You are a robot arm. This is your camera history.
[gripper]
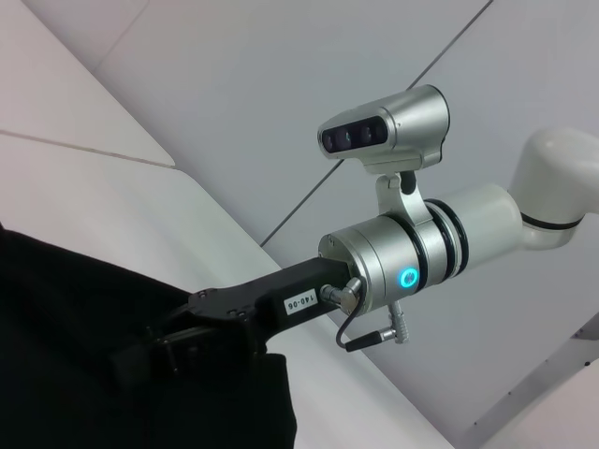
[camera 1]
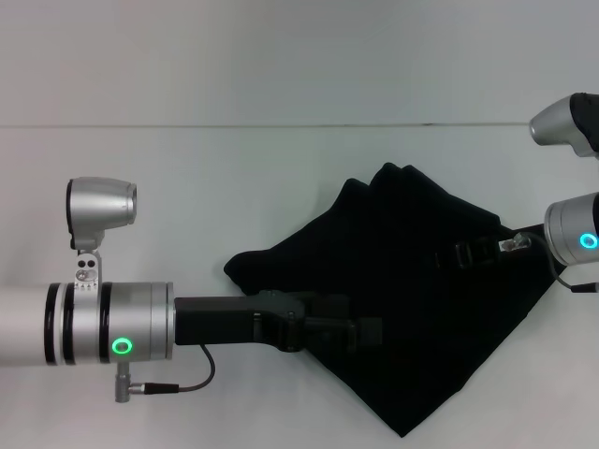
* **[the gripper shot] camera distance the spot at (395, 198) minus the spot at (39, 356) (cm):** 9.5
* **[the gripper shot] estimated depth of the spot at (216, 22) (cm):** 85.5
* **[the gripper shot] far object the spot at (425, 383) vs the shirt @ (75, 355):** spot at (425, 383)
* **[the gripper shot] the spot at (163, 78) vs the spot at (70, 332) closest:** spot at (70, 332)
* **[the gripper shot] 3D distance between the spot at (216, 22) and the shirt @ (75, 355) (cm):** 64.9
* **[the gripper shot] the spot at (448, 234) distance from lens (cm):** 40.6
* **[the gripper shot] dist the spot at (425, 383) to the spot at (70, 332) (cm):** 59.7
